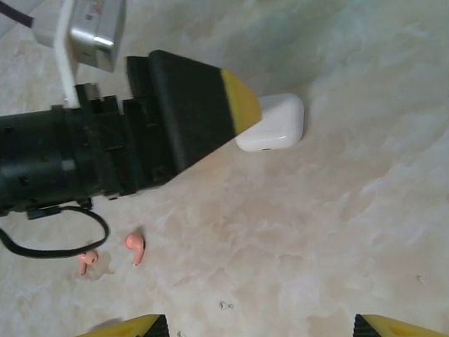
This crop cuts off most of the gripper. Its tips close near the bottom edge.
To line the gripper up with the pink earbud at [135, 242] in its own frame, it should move 0.121 metres left and 0.099 metres down.
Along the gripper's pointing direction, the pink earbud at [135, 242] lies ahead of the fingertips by 0.206 metres.
